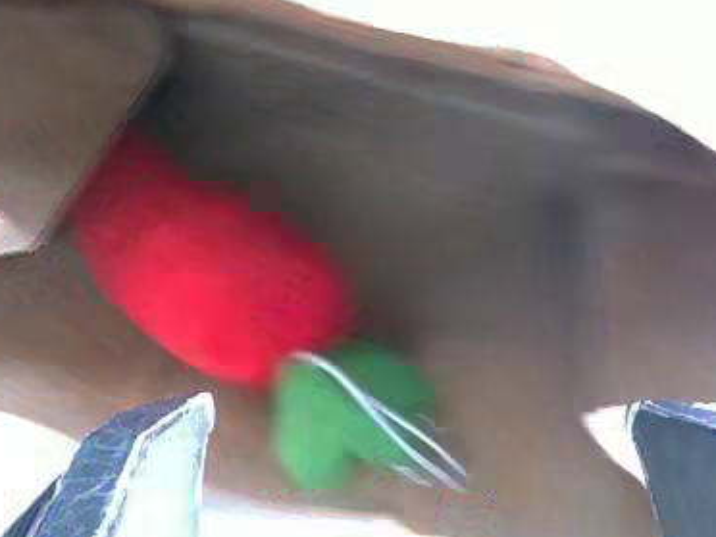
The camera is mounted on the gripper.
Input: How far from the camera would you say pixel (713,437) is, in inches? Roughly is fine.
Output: Estimated at 3 in.
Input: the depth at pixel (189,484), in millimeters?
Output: It's about 90 mm away.
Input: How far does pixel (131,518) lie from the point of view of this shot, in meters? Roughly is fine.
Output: Roughly 0.07 m.
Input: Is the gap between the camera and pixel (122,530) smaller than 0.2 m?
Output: yep
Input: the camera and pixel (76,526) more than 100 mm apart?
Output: nope
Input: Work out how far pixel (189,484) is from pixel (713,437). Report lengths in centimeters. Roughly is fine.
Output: I'd say 6 cm.
